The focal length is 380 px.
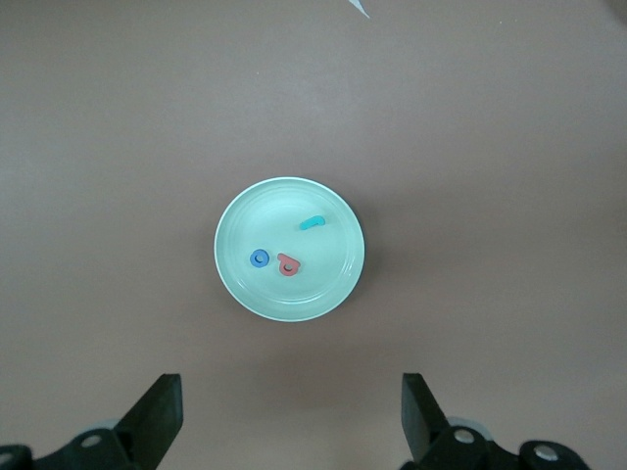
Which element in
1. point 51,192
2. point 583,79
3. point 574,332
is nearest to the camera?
point 583,79

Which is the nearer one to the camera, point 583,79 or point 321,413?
point 583,79

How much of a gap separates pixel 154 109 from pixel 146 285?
242 mm

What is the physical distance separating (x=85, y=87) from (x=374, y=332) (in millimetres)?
507

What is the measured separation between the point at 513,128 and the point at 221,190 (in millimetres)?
390

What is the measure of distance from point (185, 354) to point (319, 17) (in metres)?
0.498

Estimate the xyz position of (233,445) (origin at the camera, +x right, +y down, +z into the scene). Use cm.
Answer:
(-13.3, 33.1, 60.6)

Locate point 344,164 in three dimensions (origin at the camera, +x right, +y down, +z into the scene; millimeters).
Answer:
(36, -97, 499)

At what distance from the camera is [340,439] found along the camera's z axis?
602 millimetres

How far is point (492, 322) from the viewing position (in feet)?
1.811

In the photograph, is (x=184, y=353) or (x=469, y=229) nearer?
(x=469, y=229)

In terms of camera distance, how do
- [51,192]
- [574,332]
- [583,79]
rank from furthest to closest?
1. [574,332]
2. [51,192]
3. [583,79]

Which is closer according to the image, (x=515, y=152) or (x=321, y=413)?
(x=515, y=152)

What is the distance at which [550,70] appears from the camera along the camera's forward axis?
47.0 cm

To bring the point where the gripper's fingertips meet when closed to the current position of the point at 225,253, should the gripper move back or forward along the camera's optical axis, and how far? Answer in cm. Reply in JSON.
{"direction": "forward", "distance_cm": 34.8}

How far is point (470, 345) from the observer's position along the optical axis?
561 millimetres

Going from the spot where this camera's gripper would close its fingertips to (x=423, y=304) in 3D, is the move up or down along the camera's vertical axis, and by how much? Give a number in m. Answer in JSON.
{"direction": "down", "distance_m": 0.031}

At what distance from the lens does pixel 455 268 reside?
0.533 m

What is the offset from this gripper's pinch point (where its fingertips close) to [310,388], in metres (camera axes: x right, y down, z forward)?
(0.000, 0.166, 0.416)

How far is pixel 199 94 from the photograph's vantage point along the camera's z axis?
18.83 inches

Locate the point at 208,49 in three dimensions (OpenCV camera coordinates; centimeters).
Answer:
(-13.4, -23.4, 46.6)

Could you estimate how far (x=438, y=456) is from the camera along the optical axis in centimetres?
9.6

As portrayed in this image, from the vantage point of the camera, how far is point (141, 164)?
500 mm

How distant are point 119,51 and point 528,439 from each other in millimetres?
814

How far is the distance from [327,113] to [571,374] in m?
0.531

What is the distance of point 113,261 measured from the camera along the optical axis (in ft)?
1.748

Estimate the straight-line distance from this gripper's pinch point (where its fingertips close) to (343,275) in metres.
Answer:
0.360
